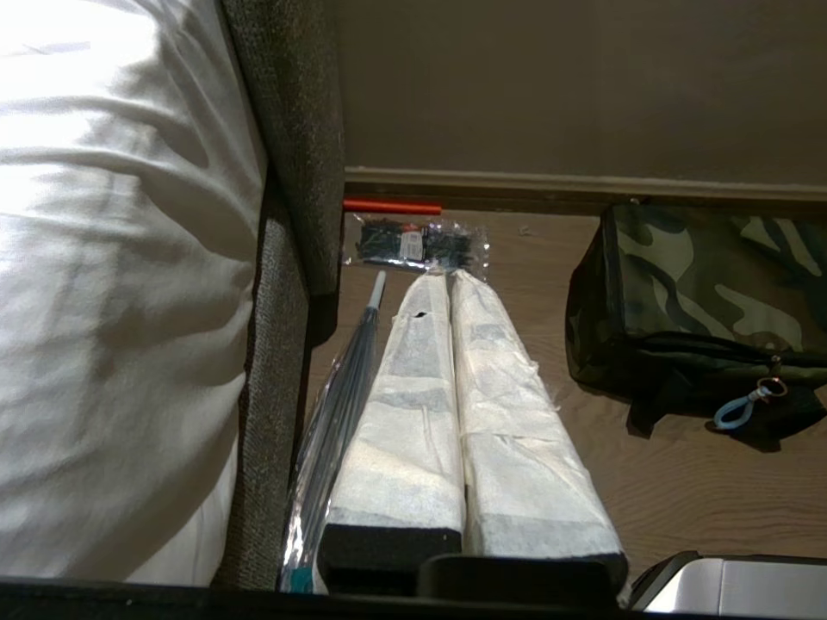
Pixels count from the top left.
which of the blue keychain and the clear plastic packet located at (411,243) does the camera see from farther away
the clear plastic packet
